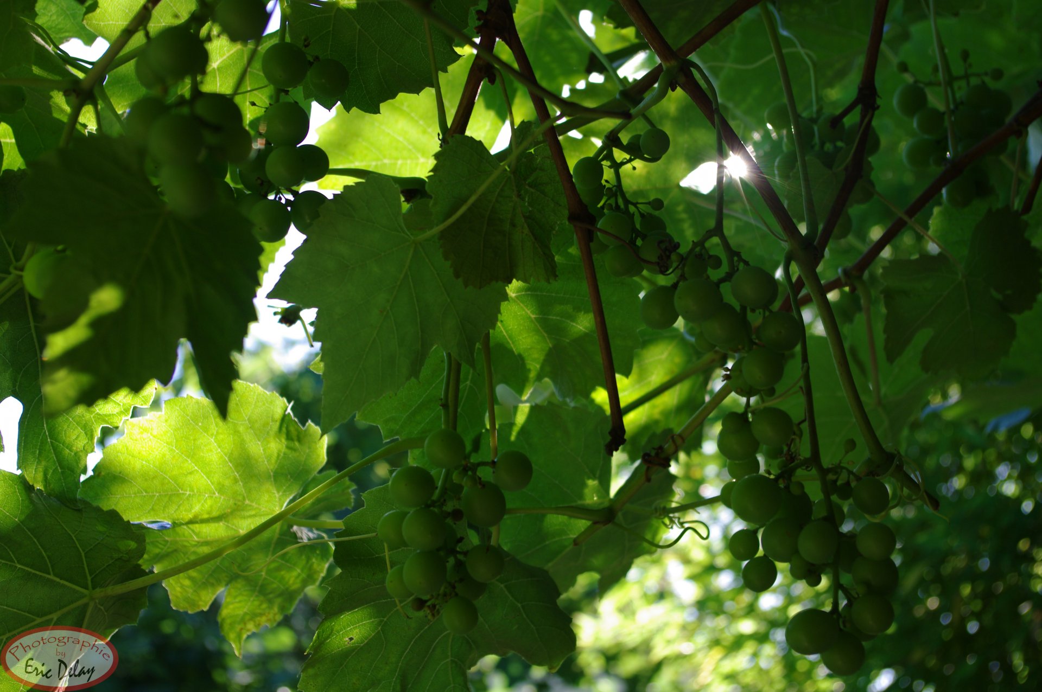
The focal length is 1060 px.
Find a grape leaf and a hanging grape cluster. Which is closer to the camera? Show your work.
Grape leaf: pixel (218, 500), depth ≈ 52.0 cm
Hanging grape cluster: pixel (445, 527), depth ≈ 40.0 cm
Depths: 40.0 < 52.0
Answer: hanging grape cluster
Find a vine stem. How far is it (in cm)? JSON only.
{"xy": [253, 531], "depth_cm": 47.0}
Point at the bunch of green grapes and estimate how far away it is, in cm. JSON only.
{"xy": [809, 542], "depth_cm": 40.0}
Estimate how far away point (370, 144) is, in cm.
58.9
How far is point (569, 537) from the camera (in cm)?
55.8
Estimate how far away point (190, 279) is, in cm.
31.2
